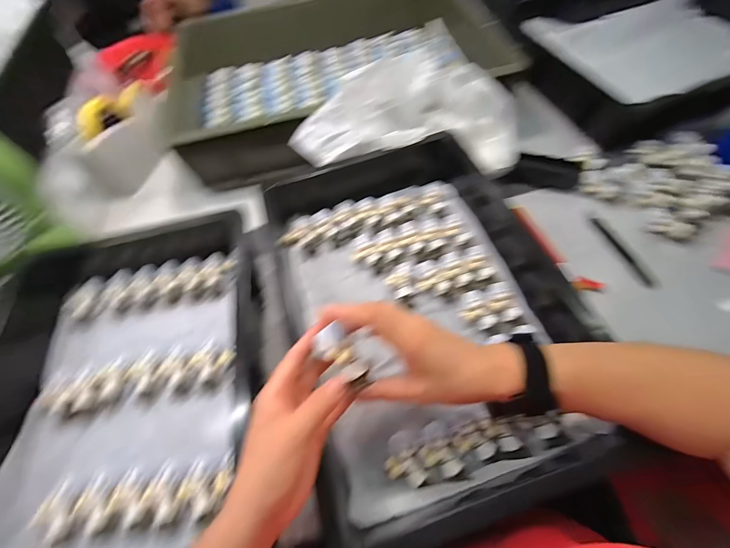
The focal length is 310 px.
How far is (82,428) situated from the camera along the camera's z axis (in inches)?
15.58

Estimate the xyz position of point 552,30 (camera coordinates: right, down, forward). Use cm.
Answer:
(35.1, -45.6, 58.5)

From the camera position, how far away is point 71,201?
59.4 cm

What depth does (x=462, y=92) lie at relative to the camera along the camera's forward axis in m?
0.486

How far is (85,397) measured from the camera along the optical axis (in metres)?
0.399

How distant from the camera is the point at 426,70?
1.501 feet

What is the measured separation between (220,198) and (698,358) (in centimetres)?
65.0

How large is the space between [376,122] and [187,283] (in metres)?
0.369

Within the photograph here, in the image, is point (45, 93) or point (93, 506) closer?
point (93, 506)

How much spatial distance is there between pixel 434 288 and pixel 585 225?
0.259 metres

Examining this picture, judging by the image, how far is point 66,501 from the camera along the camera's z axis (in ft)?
1.122

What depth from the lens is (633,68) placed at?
69.8cm

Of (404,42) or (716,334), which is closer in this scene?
(716,334)

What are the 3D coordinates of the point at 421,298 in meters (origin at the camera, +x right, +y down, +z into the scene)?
(0.079, 0.034, 0.434)

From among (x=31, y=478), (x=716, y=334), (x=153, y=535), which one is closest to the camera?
(x=153, y=535)

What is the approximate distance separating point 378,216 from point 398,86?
0.189 m

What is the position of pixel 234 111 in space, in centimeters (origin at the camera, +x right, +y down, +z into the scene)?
(-26.8, -33.5, 64.5)

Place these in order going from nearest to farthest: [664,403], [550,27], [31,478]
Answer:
[664,403]
[31,478]
[550,27]

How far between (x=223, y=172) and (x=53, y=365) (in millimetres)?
369

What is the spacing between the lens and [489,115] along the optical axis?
1.664ft

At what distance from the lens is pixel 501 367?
0.819ft

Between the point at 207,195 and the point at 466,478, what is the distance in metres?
0.584
